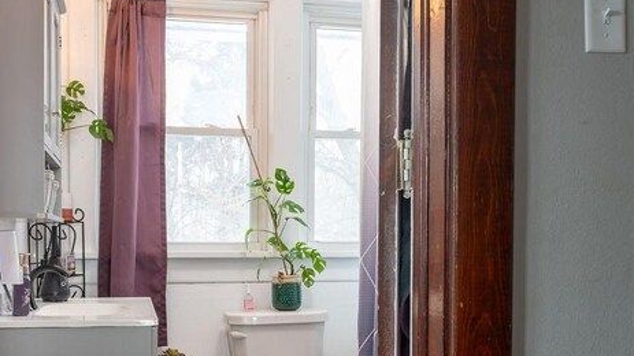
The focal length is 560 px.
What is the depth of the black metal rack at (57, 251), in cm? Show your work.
Opposite edges: (75, 207), (77, 297)
True size ~ 39.1 cm
Apparent size = sqrt((77 - 75)**2 + (297 - 207)**2) = 90 px
Depth = focal length * true size / apparent size = 560 * 39.1 / 90 = 243.3 cm
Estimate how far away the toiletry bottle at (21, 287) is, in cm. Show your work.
Opposite edges: (21, 255), (20, 316)
True size ~ 18.9 cm
Apparent size = sqrt((21 - 20)**2 + (316 - 255)**2) = 61 px
Depth = focal length * true size / apparent size = 560 * 18.9 / 61 = 173.5 cm
